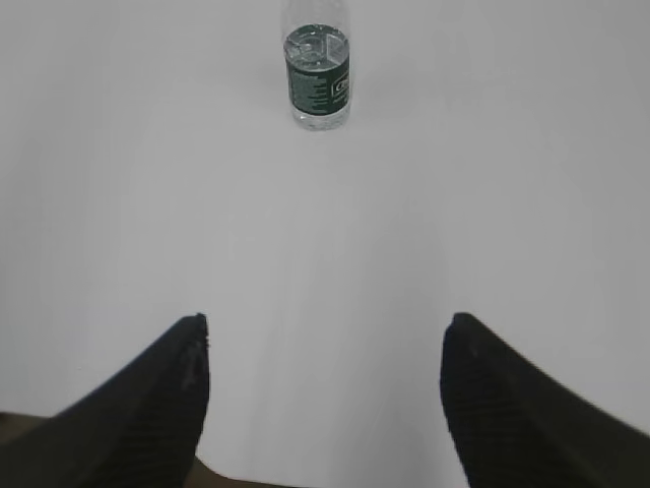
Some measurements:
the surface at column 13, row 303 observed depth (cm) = 41.8
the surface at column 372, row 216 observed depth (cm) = 44.6
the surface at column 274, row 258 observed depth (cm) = 42.9
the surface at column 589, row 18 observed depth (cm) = 55.7
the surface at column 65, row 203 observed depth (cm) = 46.2
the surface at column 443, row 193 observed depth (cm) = 45.5
